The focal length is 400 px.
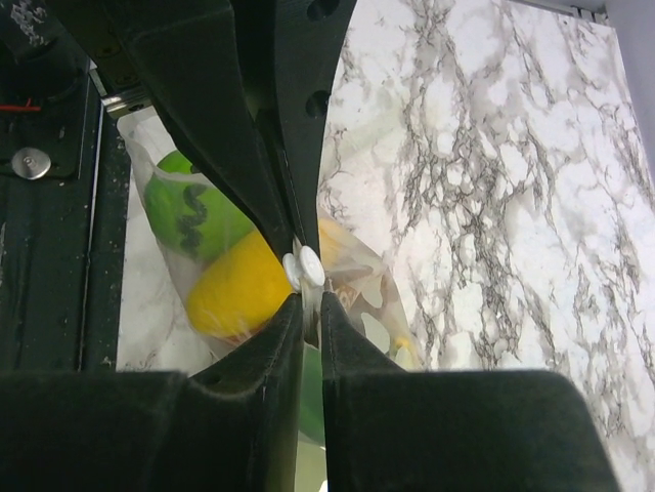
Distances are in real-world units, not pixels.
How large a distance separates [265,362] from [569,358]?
0.51 m

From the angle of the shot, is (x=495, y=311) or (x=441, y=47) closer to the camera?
(x=495, y=311)

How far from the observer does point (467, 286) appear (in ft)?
1.51

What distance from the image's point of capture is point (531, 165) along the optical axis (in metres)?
0.53

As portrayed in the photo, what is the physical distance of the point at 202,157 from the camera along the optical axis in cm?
12.4

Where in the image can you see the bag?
[358, 277]

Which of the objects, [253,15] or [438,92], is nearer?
[253,15]

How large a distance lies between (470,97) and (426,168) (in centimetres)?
13.2

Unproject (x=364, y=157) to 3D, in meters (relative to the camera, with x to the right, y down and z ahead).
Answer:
(0.039, -0.103, 0.458)

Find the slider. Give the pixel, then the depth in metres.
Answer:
[304, 269], 0.142 metres

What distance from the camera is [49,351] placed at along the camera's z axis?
1.083ft

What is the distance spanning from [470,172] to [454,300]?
0.535 feet

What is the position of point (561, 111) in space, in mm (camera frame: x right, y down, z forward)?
(332, -196, 571)

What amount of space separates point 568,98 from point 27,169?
0.68 m

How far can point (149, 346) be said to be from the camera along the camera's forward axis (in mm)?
352

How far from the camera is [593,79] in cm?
60.8

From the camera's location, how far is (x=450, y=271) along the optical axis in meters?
0.46

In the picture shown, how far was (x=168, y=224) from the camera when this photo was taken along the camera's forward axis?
26.2 centimetres

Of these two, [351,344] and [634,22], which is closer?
[351,344]
